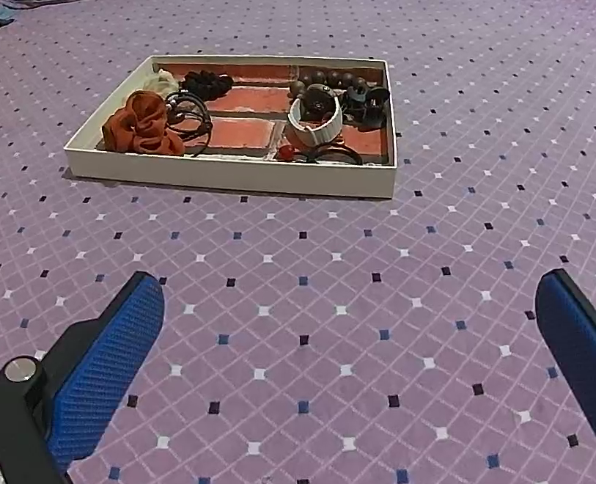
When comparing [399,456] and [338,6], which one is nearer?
[399,456]

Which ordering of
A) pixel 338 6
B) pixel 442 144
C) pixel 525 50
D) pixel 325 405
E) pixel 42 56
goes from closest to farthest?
1. pixel 325 405
2. pixel 442 144
3. pixel 525 50
4. pixel 42 56
5. pixel 338 6

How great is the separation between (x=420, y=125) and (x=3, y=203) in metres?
0.465

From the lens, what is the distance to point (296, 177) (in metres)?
0.392

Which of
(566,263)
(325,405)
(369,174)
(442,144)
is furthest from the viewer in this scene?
(442,144)

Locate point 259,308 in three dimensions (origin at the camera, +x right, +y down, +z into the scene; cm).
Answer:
(-2.7, 4.7, 31.5)

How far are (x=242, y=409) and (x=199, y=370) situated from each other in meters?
0.039

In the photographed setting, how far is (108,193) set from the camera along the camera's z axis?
1.362 feet

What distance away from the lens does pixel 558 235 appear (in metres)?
0.348

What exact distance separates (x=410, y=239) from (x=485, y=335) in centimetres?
10.6

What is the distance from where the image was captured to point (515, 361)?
26.7cm

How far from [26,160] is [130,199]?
6.80 inches

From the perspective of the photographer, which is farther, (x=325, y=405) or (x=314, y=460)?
(x=325, y=405)

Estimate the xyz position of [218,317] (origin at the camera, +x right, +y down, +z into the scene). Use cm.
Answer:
(-5.5, 5.3, 30.9)

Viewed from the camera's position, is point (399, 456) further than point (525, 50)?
No

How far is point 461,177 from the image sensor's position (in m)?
0.415

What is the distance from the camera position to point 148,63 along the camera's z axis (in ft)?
1.860

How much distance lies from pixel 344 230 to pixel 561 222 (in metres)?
0.197

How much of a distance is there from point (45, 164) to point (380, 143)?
0.375 metres

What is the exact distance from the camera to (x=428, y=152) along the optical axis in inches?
17.71

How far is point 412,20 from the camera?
2.489 feet

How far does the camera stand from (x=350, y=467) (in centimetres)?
23.0

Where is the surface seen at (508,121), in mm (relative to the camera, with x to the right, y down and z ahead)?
(251, -137, 486)
